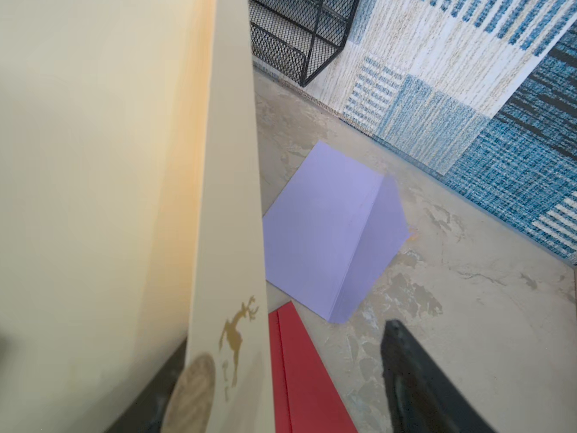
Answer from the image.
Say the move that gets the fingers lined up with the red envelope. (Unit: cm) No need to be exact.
1 centimetre to the right, 18 centimetres down
